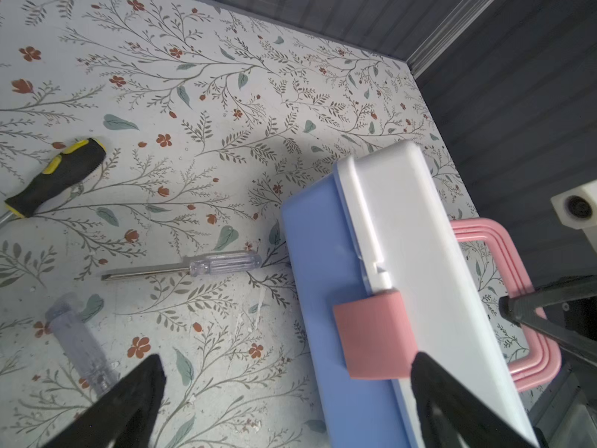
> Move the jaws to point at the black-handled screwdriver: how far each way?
left by 180mm, up by 35mm
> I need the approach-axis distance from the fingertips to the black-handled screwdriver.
~162mm
